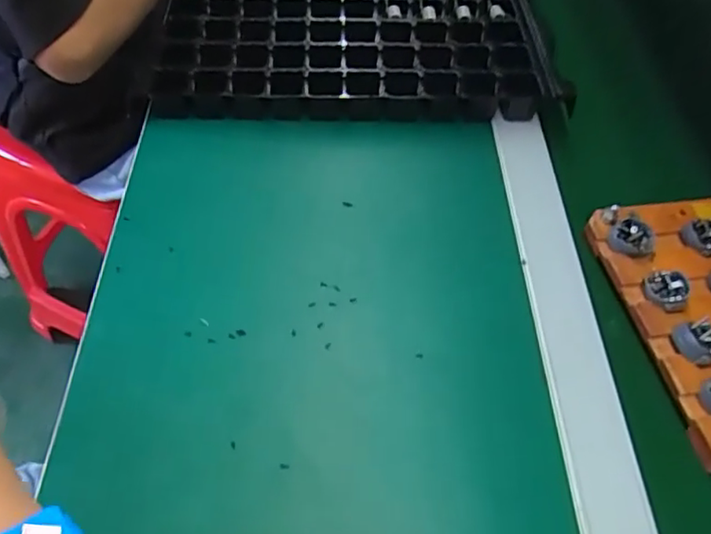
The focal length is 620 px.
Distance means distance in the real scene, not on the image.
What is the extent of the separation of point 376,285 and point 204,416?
0.143 m

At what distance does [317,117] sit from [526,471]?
1.029 ft

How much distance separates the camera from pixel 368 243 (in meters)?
0.449

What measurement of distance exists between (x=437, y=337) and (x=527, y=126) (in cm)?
22.2

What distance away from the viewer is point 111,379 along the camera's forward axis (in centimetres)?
38.2

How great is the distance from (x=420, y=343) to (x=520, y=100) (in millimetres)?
231

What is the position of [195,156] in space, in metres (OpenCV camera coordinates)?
(-0.134, -0.092, 0.505)

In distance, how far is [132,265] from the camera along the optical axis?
1.403 feet

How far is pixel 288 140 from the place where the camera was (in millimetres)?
519

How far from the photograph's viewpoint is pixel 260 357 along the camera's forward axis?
0.399m

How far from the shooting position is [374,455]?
37.1 cm

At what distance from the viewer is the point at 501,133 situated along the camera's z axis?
1.731 ft

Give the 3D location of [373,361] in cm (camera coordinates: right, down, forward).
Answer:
(1.1, 6.1, 40.4)

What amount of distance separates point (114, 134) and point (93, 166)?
4.6 cm

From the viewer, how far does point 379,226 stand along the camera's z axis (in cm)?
45.8

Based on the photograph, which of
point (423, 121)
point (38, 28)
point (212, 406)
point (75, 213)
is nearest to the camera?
point (212, 406)

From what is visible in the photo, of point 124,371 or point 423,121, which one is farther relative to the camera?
point 423,121

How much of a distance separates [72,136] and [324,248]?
402mm

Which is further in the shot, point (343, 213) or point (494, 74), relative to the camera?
point (494, 74)

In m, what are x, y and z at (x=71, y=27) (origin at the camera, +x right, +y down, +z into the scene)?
(-0.207, -0.175, 0.431)

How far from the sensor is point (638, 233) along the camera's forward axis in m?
0.455

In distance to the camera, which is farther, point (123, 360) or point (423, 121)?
point (423, 121)

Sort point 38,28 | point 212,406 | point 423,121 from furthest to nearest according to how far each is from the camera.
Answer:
1. point 423,121
2. point 38,28
3. point 212,406
